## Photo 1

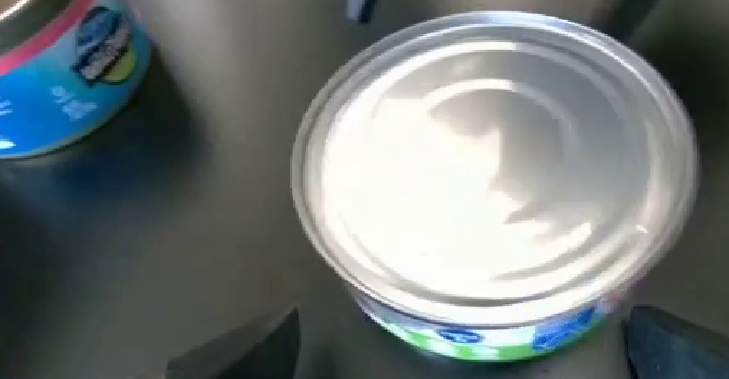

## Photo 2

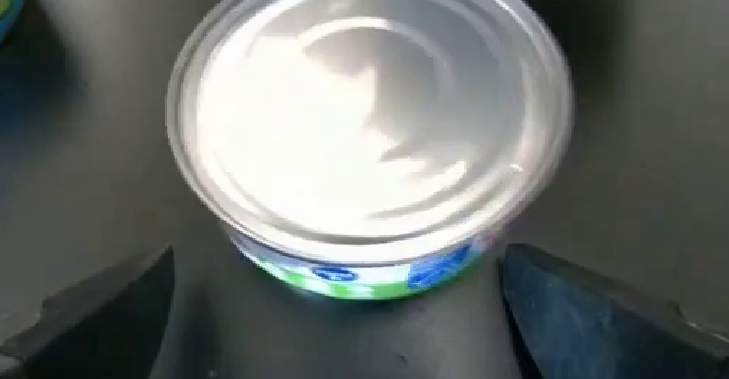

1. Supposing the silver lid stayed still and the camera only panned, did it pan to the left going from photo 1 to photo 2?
no
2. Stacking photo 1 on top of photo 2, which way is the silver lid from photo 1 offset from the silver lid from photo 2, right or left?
right
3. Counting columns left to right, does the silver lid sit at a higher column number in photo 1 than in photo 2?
yes
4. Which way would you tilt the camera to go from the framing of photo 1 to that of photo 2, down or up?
down
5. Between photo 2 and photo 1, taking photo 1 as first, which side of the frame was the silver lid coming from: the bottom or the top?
the bottom
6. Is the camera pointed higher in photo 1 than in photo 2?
yes
